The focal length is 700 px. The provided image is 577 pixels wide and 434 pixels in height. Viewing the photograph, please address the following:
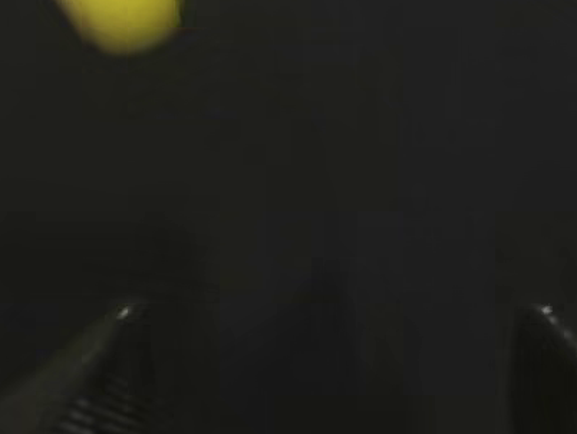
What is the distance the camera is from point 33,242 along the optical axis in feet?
0.743

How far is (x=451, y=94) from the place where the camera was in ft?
0.754

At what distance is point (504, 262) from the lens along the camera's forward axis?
0.213 m

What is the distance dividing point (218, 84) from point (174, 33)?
0.026m

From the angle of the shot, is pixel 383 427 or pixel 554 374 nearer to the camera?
pixel 554 374

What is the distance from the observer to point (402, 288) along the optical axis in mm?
213

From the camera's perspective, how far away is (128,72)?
0.242 meters

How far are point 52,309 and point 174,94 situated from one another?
3.10 inches

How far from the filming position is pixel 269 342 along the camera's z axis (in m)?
0.211

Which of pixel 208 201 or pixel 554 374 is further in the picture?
pixel 208 201

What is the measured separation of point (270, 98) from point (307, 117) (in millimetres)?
14

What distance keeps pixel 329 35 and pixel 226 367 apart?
0.376 ft

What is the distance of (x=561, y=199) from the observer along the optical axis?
0.217m

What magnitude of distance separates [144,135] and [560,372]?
6.75 inches

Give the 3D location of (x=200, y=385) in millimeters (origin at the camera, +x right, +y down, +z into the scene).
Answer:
(-25, 48, 210)

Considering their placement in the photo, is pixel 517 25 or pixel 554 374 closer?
pixel 554 374

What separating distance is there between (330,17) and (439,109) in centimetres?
5.1

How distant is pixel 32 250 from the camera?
0.226 metres

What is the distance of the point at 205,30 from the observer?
0.802ft

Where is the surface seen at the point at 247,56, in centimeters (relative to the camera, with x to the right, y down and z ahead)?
(-1.4, -5.5, 24.0)

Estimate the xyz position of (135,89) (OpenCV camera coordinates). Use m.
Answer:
(-0.052, -0.043, 0.240)
